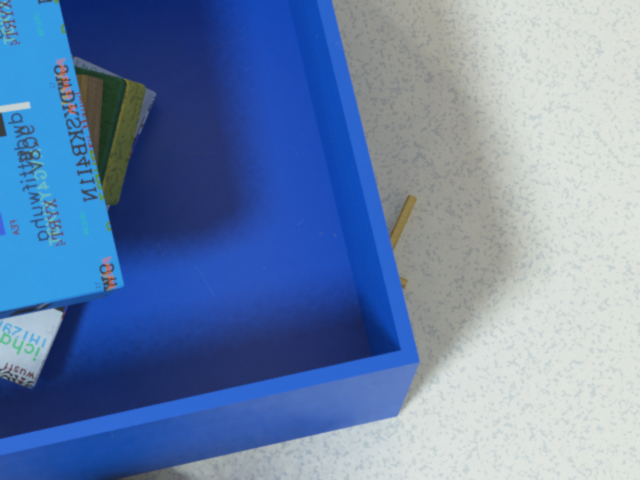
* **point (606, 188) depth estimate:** 75 centimeters
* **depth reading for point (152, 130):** 75 centimeters
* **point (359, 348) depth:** 72 centimeters
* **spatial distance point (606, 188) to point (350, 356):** 17 centimeters
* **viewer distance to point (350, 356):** 72 centimeters
